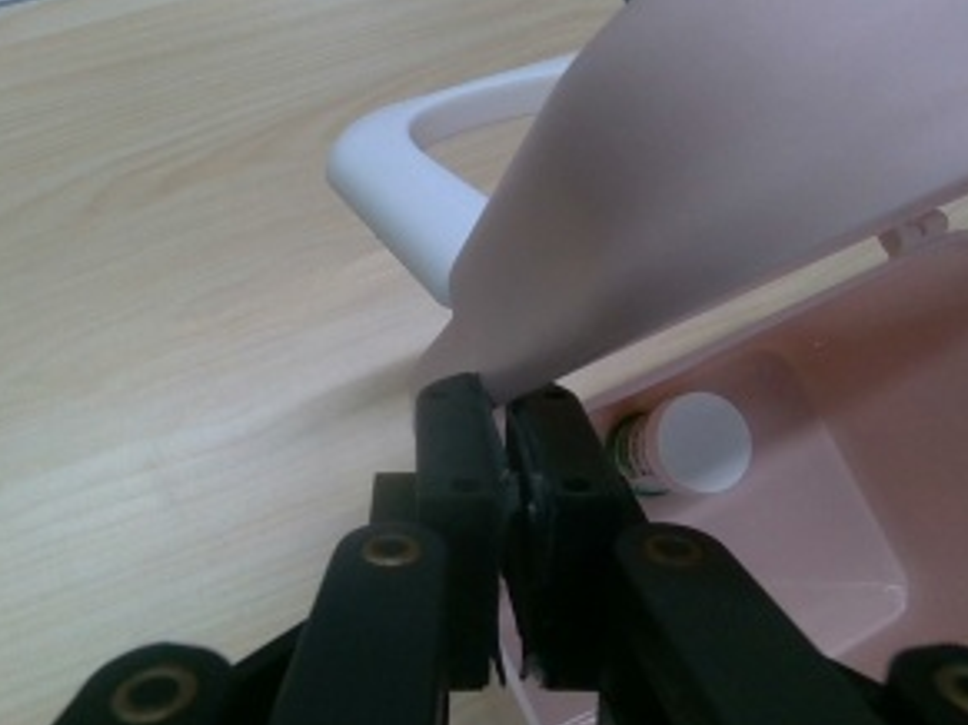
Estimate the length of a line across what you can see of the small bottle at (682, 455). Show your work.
Real span ≈ 3.8 cm
Edge pixels: (679, 397), (684, 493)
Span in the image = √((684 − 679)² + (493 − 397)²) = 96 px
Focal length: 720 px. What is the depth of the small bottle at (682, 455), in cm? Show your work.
Depth = focal length × real span ÷ span in the image = 720 × 3.8 ÷ 96 = 28.5 cm
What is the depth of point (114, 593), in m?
0.298
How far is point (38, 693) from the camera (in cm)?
28.7
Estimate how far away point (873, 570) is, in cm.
34.1
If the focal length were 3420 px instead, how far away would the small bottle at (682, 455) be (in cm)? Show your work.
Depth = focal length × real span ÷ span in the image = 3420 × 3.8 ÷ 96 = 135.4 cm
